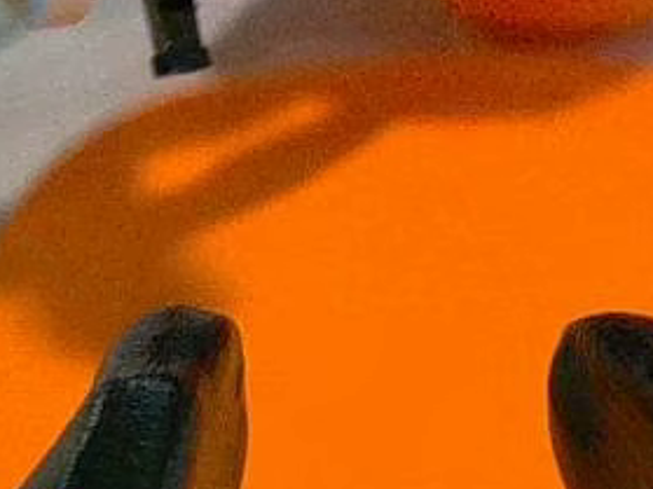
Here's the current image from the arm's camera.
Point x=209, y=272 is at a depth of 242 mm.
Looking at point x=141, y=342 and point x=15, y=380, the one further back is point x=15, y=380.
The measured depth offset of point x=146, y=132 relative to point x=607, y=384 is 189 mm.
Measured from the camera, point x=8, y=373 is 224 mm away.
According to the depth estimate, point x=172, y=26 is 185 mm from the camera.
